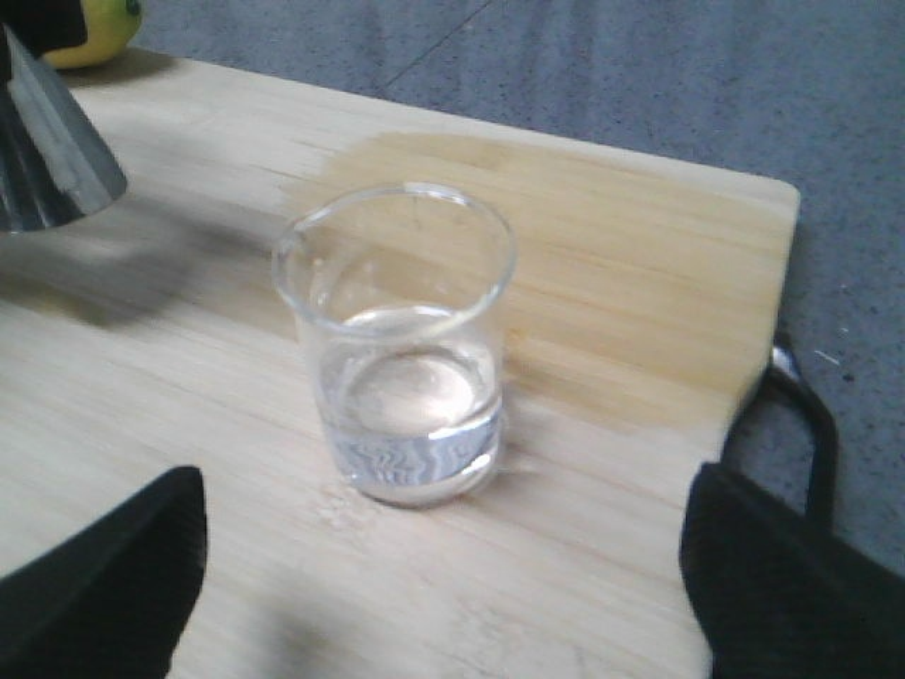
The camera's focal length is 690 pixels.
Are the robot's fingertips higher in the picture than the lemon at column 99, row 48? no
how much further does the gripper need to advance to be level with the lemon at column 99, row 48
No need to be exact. 26 centimetres
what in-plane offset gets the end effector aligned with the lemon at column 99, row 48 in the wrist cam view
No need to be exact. 17 centimetres to the left, 8 centimetres up
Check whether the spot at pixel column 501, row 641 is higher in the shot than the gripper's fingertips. no
